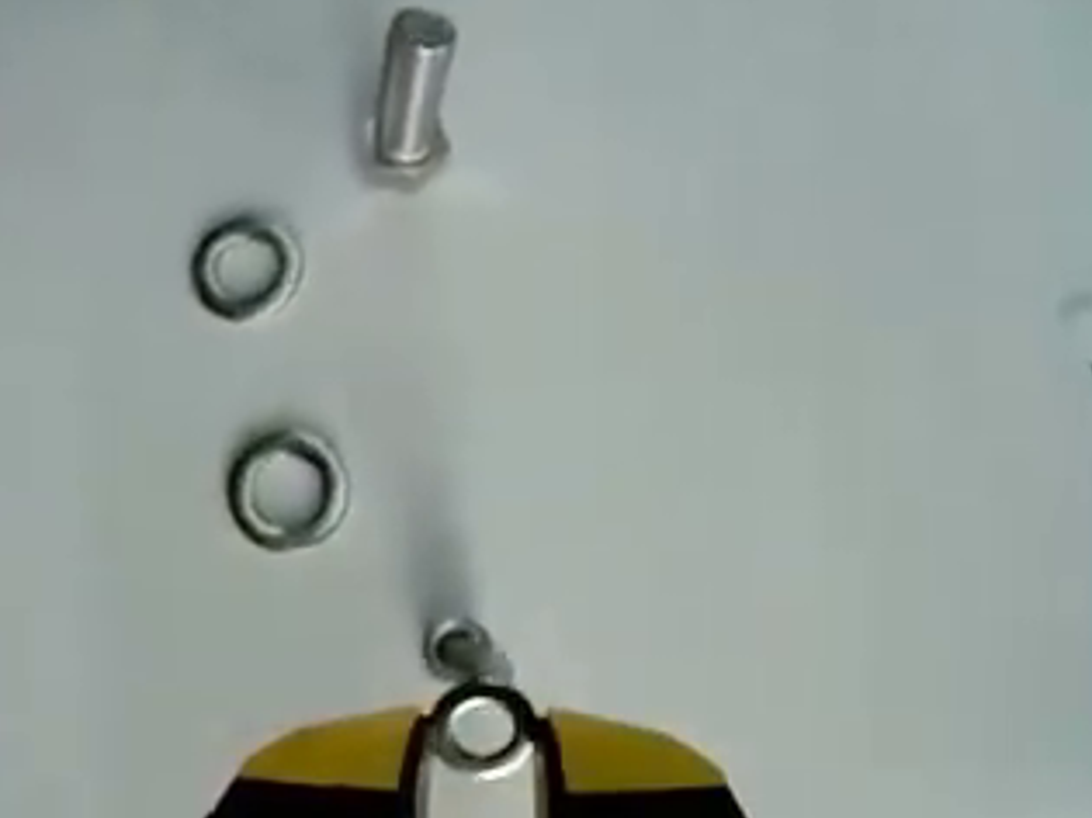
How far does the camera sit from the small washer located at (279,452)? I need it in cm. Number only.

21

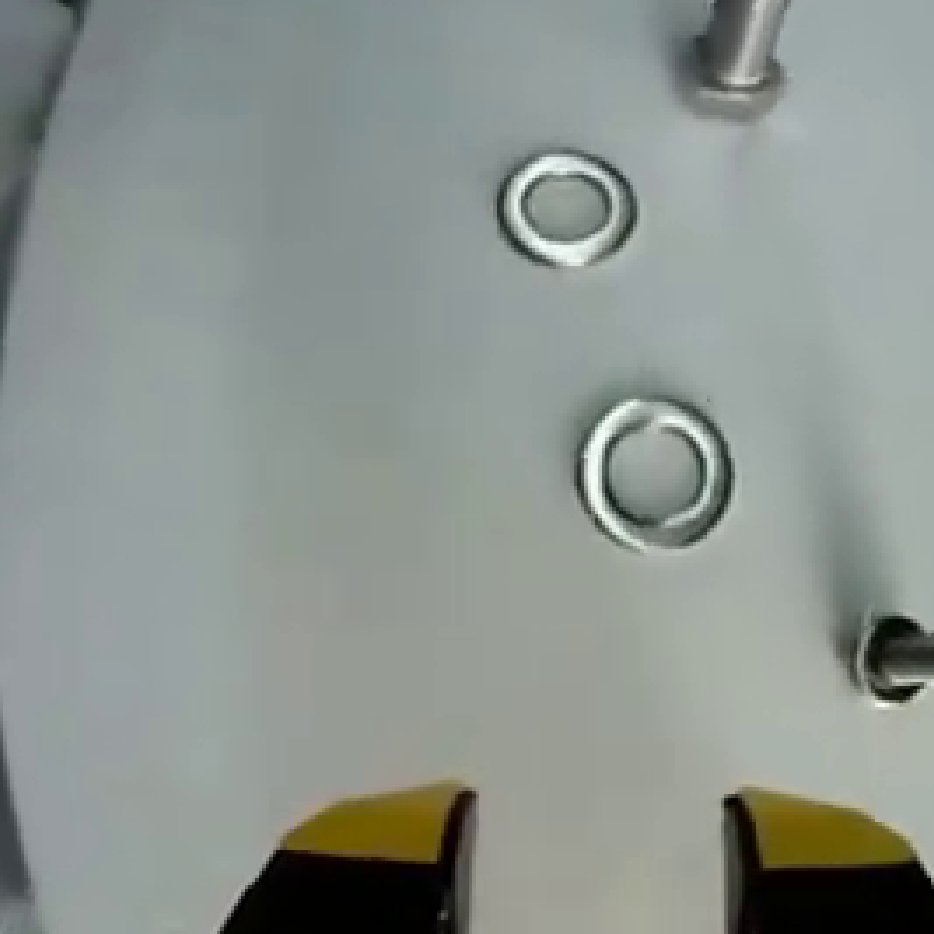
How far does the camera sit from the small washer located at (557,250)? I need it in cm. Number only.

18

